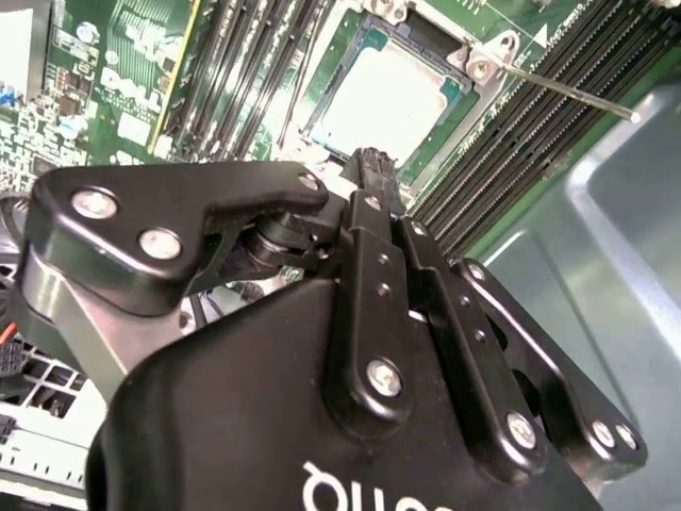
How far does the camera sit from point <331, 257> (centimetres)? Roughly is fine. Write numbers in words.
twelve centimetres
Estimate depth: point <79, 390>. In centimetres, please. Roughly is fine. Write numbers in words.
twenty-four centimetres
I need the depth offset of point <609, 392> relative to point <139, 170>, please. In centimetres, please. Roughly is fine. Write numbers in words.
five centimetres
Find the distance between point <139, 170> and point <501, 418>. In centimetres, please. Roughly is fine. Write numbers in words.
eight centimetres
